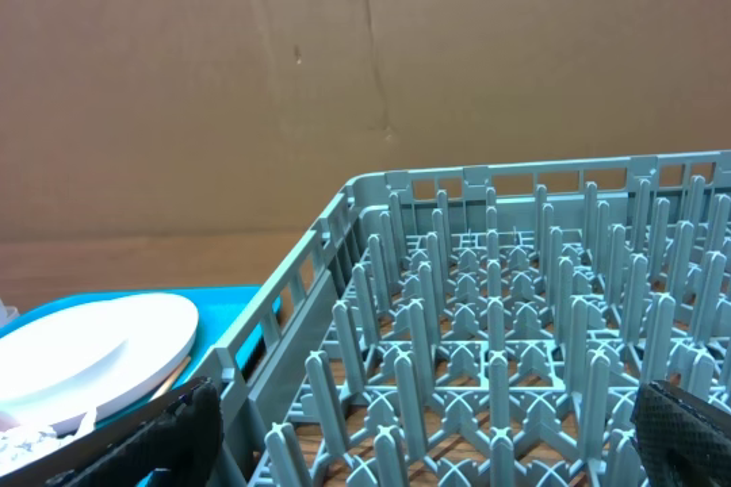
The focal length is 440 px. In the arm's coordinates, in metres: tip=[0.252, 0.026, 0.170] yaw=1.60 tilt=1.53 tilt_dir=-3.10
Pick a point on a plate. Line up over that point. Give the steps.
Plate: pixel (80, 359)
Going straight down, the gripper lands: below the image
Error right in the image: about -0.291 m
Error up in the image: about 0.194 m
Image right, in the arm's axes = (cos(yaw), sin(yaw)) = (cos(1.60), sin(1.60)) = (-0.029, 1.000)
Image up, in the arm's axes = (-sin(yaw), cos(yaw)) = (-1.000, -0.029)
Move = error right * image right + error up * image up = -0.291 * (-0.029, 1.000) + 0.194 * (-1.000, -0.029) = (-0.186, -0.297) m
New position = tip + move = (0.252, 0.026) + (-0.186, -0.297) = (0.066, -0.271) m
Distance to move = sqrt((-0.186)^2 + (-0.297)^2) = 0.350 m
Lined up before the move (within 0.02 m)? 0.350 >= 0.02, so no
